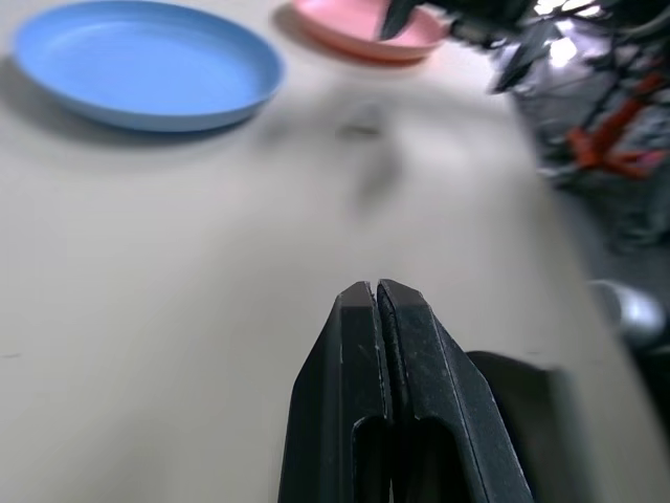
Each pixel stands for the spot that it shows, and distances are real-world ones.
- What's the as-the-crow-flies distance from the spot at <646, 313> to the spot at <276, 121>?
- 39.4 centimeters
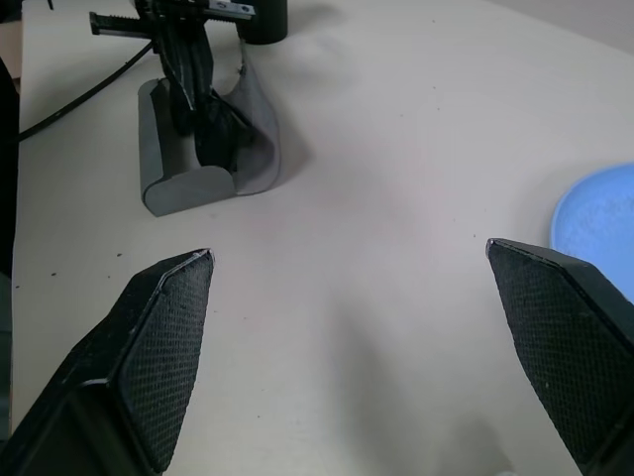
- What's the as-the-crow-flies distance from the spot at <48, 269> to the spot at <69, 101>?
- 21.0 centimeters
